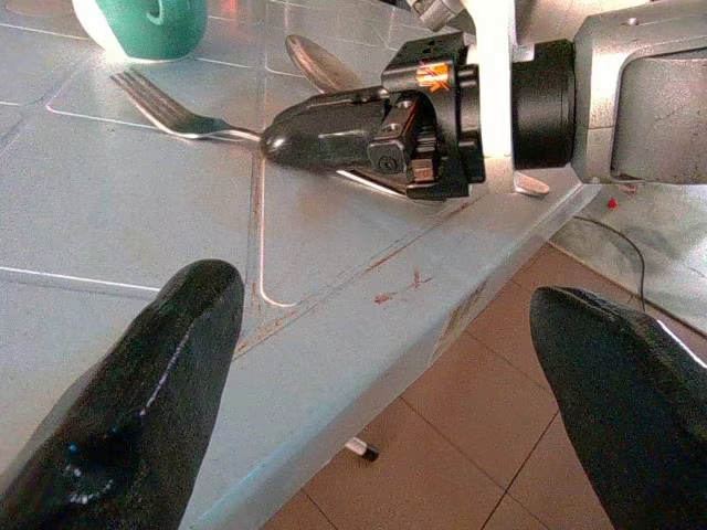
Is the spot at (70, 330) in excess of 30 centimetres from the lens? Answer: no
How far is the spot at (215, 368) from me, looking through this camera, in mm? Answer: The spot at (215, 368) sits about 85 millimetres away.
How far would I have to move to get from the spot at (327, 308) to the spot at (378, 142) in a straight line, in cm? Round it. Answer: That's roughly 6 centimetres.
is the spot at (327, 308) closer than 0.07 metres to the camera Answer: no
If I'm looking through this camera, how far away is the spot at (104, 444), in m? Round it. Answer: 0.05 metres.
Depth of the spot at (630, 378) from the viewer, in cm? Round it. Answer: 7 centimetres from the camera.
